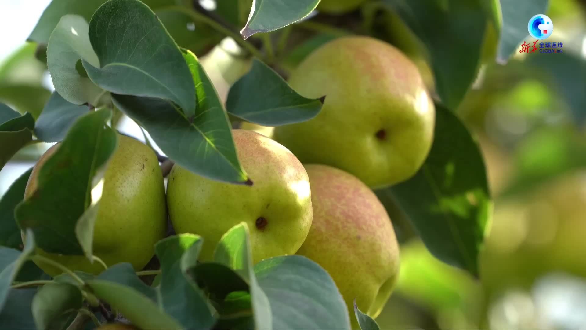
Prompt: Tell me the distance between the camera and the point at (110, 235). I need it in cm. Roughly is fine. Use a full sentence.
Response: In this image, the depth of the point at (110, 235) is roughly 38 cm.

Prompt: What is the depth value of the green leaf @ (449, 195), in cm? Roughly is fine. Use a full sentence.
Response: Judging by eye, the green leaf @ (449, 195) is 56 cm from the camera.

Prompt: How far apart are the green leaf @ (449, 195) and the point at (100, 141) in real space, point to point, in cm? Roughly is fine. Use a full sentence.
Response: The green leaf @ (449, 195) and the point at (100, 141) are 27 cm apart.

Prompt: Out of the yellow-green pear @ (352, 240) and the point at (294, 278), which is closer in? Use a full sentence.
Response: Comparing the yellow-green pear @ (352, 240) with the point at (294, 278), the nearer to the camera is the point at (294, 278).

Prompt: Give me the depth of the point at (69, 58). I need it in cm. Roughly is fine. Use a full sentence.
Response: Along the camera's viewing axis, the point at (69, 58) is 40 cm out.

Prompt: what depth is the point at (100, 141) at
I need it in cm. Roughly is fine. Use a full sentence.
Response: Along the camera's viewing axis, the point at (100, 141) is 35 cm out.

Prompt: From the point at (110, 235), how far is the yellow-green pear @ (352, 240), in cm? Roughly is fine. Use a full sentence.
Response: Measured in 3D, the distance from the point at (110, 235) to the yellow-green pear @ (352, 240) is 11 cm.

